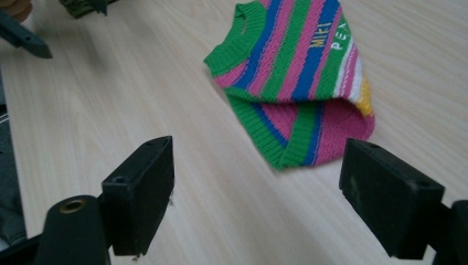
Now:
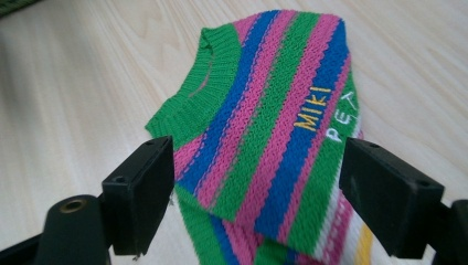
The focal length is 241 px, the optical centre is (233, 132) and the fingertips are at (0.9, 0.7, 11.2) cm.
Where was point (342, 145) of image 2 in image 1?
[343, 50]
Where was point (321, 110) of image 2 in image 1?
[326, 35]
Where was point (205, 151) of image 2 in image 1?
[249, 70]
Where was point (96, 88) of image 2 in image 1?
[160, 48]
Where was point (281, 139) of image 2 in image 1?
[302, 56]
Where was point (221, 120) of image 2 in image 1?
[258, 49]
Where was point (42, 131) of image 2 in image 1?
[123, 77]
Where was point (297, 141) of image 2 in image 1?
[312, 55]
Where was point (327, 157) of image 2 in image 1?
[333, 58]
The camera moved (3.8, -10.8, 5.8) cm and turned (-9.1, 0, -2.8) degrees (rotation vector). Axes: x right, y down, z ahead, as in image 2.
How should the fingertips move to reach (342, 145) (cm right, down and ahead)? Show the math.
Same point in image 1: (343, 50)
Lens distortion: small
Corrected for the turn = (343, 50) rotated by (9.1, 0, 2.8) degrees = (356, 11)
Parallax in y = 11 - 145 = -134 px
Pixels from centre = 11 - 132 = -121 px
Depth = (focal length * move down - pixels from centre * move ahead) / parallax = (241 * (-10.8) - (-121) * 5.8) / (-134) = (-2602.8 - (-701.8)) / (-134) = -1901 / (-134) = 14.2 cm
Right of the camera = (x - centre x) * depth / focal length = (342 - 233) * 14.2 / 241 = 6.4 cm
Down from the camera = (y - centre y) * depth / focal length = (145 - 132) * 14.2 / 241 = 0.8 cm
From the fingertips = (right, down, depth) - fingertips = (6.4, 0.8, 14.2) - (0.9, 0.7, 11.2) = (5.5, 0.1, 3.0) cm
Is that point where the fingertips would close? no
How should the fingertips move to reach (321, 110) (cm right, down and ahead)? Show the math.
Same point in image 1: (326, 35)
Lens distortion: small
Corrected for the turn = (326, 35) rotated by (9.1, 0, 2.8) degrees = (339, -8)
Parallax in y = -8 - 110 = -118 px
Pixels from centre = -8 - 132 = -140 px
Depth = (focal length * move down - pixels from centre * move ahead) / parallax = (241 * (-10.8) - (-140) * 5.8) / (-118) = (-2602.8 - (-812)) / (-118) = -1790.8 / (-118) = 15.2 cm
Right of the camera = (x - centre x) * depth / focal length = (321 - 233) * 15.2 / 241 = 5.6 cm
Down from the camera = (y - centre y) * depth / focal length = (110 - 132) * 15.2 / 241 = -1.4 cm
From the fingertips = (right, down, depth) - fingertips = (5.6, -1.4, 15.2) - (0.9, 0.7, 11.2) = (4.7, -2.1, 4.0) cm
Is that point where the fingertips would close? no
